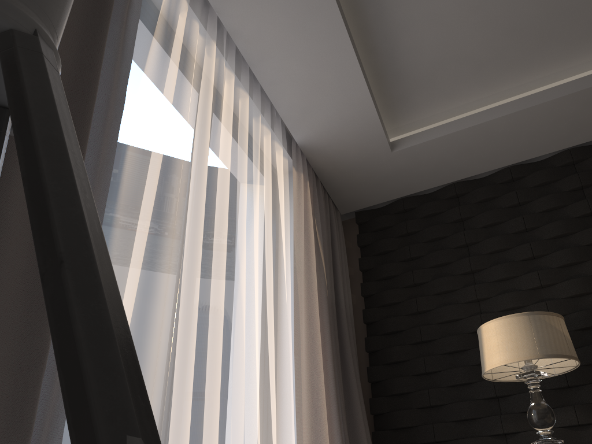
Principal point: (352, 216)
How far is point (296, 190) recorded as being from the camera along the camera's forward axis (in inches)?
121

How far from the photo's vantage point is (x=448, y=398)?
3072mm

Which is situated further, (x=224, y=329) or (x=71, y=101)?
(x=224, y=329)

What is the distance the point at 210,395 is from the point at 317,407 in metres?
0.99

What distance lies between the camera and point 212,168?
6.81 feet

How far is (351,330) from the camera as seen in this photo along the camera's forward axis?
344 centimetres

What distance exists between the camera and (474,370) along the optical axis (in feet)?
10.1

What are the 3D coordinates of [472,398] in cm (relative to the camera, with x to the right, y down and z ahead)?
(72, 108, 302)

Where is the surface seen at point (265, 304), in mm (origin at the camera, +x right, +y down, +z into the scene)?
(-399, 403, 2346)

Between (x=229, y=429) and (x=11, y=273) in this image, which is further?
(x=229, y=429)

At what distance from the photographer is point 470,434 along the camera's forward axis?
2.95 metres

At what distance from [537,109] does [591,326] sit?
51.4 inches

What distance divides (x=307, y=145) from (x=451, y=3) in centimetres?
120

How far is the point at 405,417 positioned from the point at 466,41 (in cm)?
224

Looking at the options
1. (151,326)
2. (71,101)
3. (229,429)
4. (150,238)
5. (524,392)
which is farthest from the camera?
(524,392)

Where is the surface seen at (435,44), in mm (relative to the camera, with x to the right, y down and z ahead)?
(466, -960, 2825)

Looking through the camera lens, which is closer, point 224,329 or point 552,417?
point 224,329

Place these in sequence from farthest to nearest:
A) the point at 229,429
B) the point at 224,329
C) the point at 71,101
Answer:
1. the point at 224,329
2. the point at 229,429
3. the point at 71,101

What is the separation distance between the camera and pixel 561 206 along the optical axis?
10.8 feet

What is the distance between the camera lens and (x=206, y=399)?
65.7 inches

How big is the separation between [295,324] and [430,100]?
5.32 ft

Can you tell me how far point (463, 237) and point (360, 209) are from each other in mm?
937

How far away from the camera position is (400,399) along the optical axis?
10.5 feet
